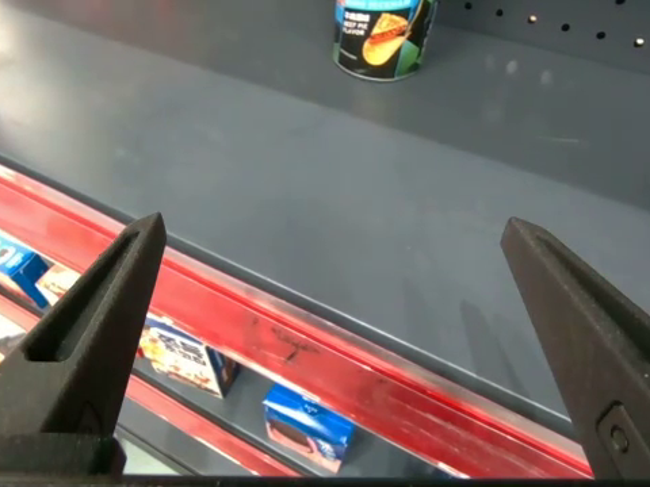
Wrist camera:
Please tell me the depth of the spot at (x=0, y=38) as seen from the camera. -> The camera is 344 mm from the spot at (x=0, y=38).
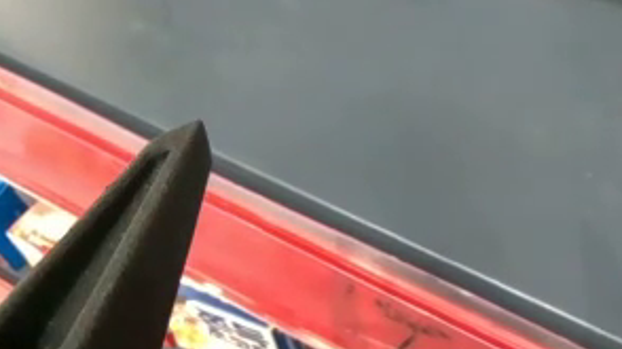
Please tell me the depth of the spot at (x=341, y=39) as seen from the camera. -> The camera is 287 mm from the spot at (x=341, y=39).
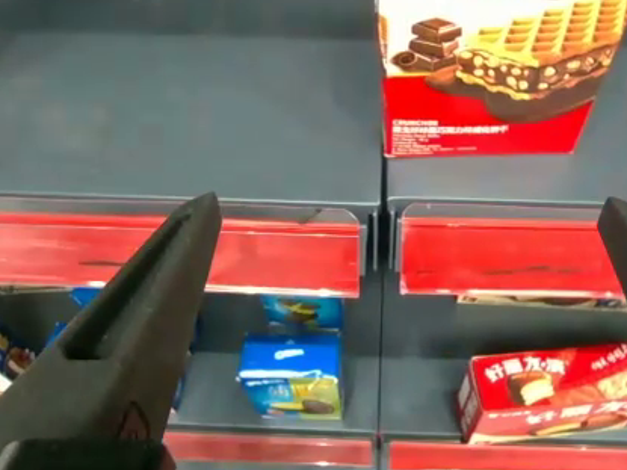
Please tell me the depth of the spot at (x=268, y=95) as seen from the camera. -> The camera is 284 mm from the spot at (x=268, y=95).
